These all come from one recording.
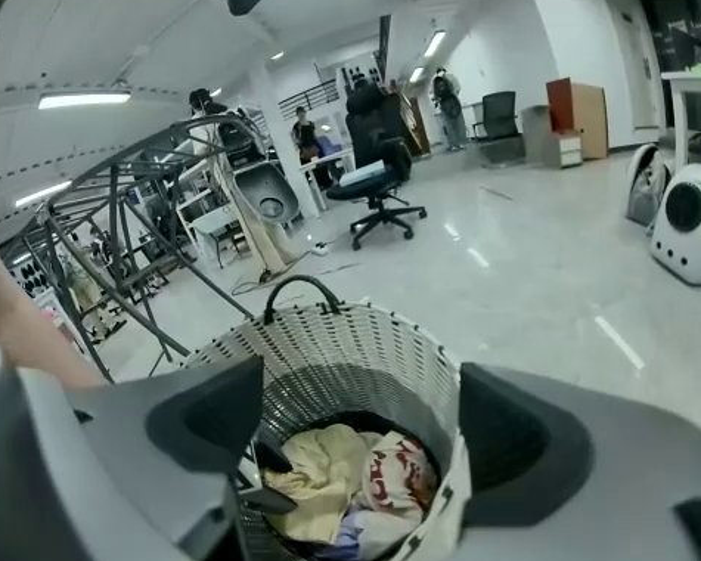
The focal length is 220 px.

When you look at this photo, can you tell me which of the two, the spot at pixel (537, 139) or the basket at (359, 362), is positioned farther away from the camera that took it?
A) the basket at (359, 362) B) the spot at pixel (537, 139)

B)

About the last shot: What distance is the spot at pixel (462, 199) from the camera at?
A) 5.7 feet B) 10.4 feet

A)

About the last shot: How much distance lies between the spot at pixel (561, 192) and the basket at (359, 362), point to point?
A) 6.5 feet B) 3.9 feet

A)

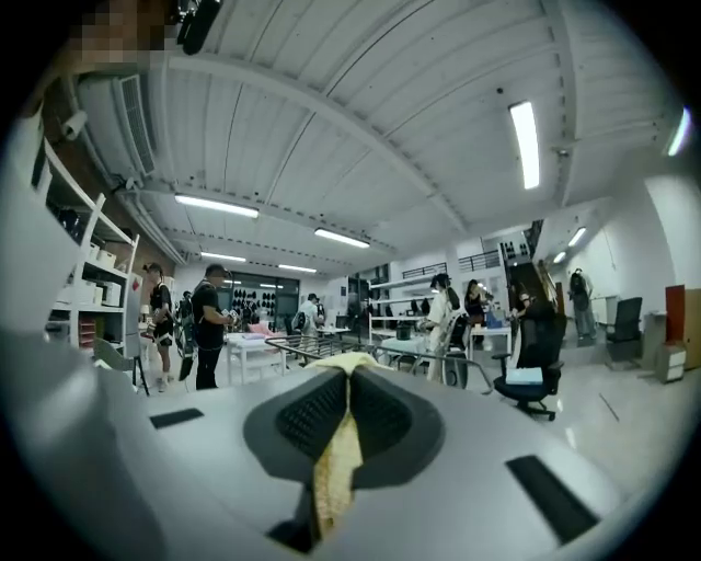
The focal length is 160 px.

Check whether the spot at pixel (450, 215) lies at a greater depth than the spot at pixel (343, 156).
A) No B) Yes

B)

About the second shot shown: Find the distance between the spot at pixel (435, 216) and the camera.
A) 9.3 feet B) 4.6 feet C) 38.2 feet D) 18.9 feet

A)

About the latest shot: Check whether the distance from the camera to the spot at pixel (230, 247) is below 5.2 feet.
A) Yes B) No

B)

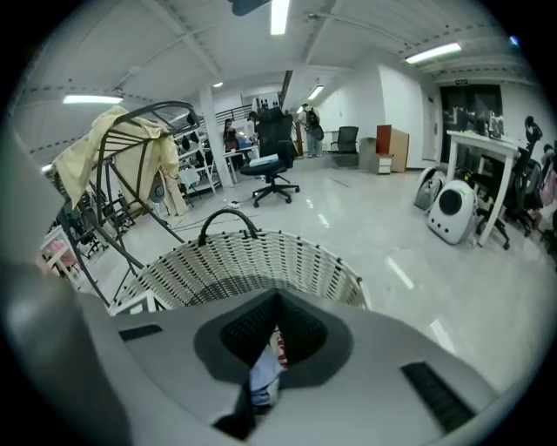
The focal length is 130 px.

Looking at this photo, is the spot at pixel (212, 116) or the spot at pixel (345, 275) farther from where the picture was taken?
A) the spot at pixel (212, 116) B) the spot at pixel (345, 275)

A)

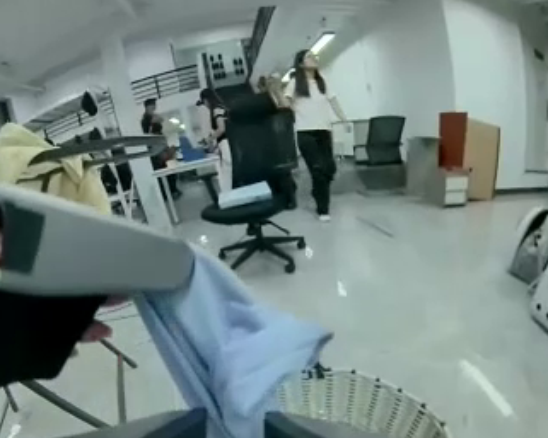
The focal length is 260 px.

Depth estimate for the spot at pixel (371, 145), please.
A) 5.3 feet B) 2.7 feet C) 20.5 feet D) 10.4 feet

D)

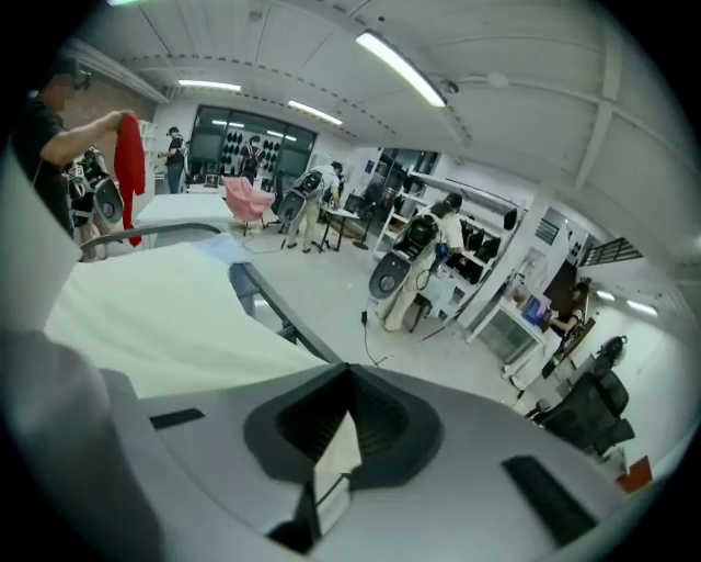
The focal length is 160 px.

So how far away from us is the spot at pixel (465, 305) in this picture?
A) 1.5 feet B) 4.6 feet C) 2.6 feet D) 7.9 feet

D)

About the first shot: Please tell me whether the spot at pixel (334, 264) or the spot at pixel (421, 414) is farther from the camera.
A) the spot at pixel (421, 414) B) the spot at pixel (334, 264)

B)

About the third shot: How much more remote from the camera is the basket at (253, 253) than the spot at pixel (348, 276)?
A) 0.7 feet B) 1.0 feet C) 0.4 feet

C)

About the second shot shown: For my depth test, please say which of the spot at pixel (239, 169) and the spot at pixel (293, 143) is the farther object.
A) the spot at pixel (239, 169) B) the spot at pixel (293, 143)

A)

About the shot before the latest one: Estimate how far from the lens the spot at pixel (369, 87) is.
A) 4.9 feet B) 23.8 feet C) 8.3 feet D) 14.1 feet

D)

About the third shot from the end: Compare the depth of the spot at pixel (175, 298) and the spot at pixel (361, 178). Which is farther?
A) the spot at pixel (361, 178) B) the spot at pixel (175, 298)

A)

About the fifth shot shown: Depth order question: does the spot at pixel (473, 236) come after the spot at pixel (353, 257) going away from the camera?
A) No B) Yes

A)

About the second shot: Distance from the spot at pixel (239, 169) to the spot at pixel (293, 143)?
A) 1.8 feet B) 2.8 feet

B)

